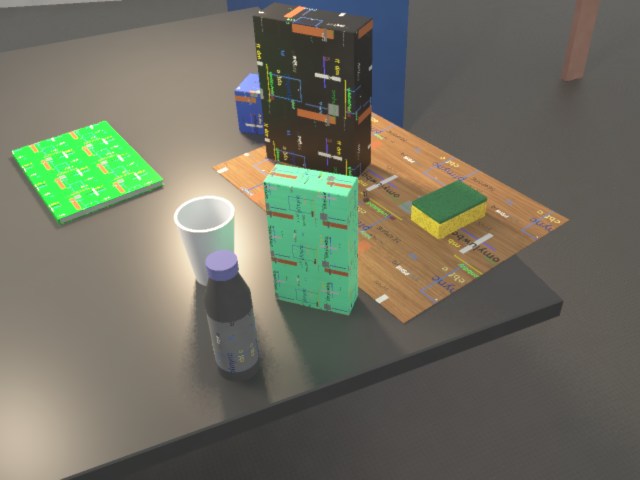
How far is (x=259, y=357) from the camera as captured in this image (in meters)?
0.707

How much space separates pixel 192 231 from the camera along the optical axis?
74.7 cm

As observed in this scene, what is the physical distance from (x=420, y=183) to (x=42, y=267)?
1.737 feet

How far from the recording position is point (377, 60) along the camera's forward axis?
2198mm

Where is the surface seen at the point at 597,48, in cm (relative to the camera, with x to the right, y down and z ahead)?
(124.6, -86.0, 298.2)

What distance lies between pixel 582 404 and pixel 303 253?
1032 mm

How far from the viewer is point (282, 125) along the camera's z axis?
3.227 ft

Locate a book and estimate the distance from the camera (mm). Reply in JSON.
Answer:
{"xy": [85, 171], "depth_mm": 1010}

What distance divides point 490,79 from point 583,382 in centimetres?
159.9

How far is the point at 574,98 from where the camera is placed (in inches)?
103.08

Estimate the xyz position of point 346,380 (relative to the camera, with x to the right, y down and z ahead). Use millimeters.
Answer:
(28, 147, 697)

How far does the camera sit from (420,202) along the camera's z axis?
2.878 ft

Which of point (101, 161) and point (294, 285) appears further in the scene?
point (101, 161)

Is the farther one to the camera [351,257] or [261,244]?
[261,244]

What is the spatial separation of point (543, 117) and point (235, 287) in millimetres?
2156

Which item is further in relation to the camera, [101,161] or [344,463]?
[344,463]

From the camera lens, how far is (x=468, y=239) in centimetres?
86.4

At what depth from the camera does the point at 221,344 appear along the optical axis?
2.174 ft
